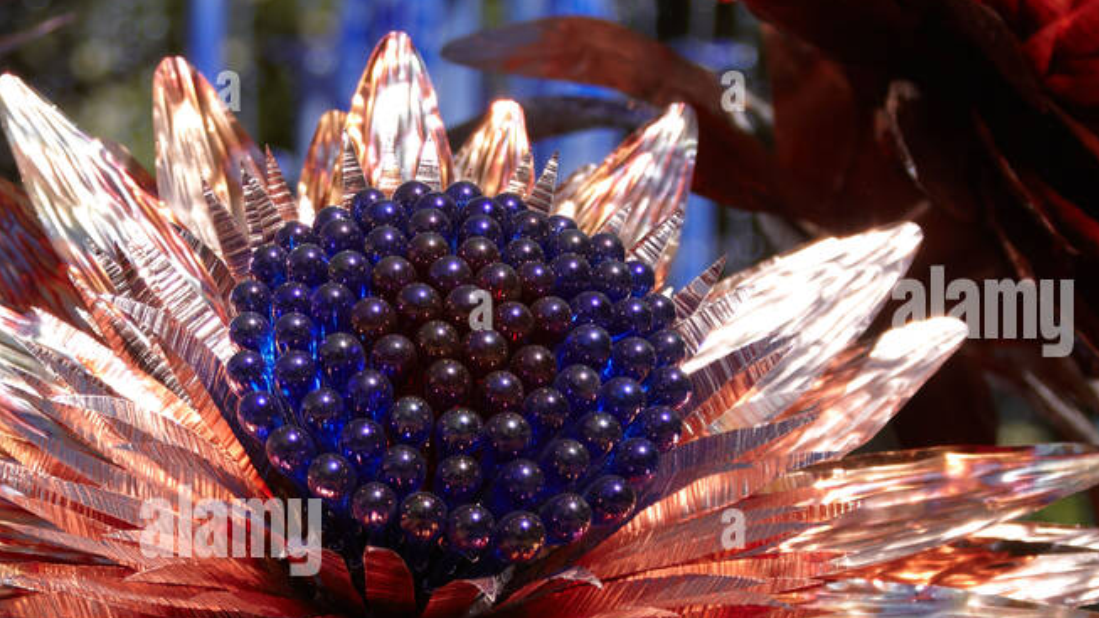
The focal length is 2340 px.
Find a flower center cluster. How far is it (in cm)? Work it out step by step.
Position in the image: (455, 374)
Endpoints: (231, 327), (682, 423)
Span in the image = sqrt((682 - 231)^2 + (423 - 327)^2) = 461 px
True span: about 22.2 cm
Depth = focal length * true span / span in the image = 2340 * 22.2 / 461 = 112.7 cm
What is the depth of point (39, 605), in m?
1.073
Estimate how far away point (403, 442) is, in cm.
110.6
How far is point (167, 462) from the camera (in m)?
1.119
